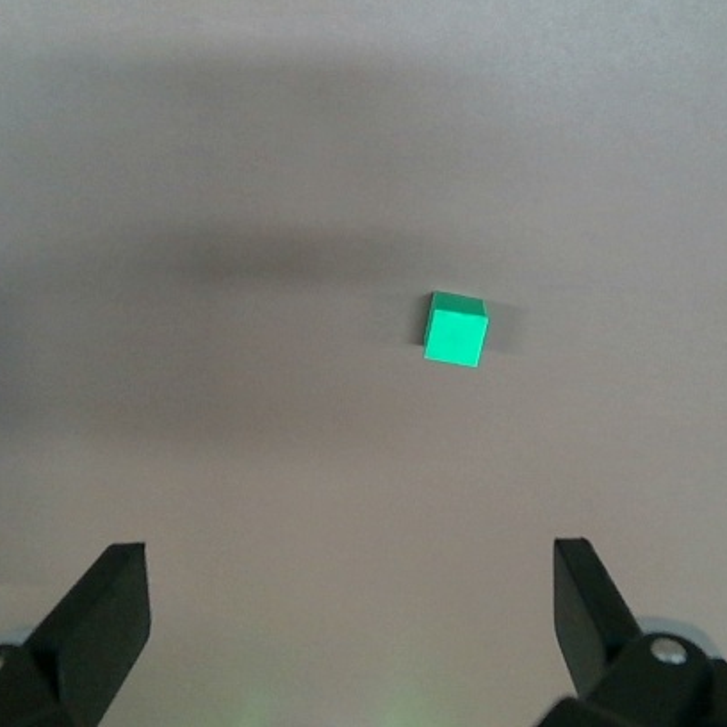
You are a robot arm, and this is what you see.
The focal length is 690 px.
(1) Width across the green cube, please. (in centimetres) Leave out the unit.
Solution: 4.0
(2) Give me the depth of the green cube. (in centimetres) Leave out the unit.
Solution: 44.7
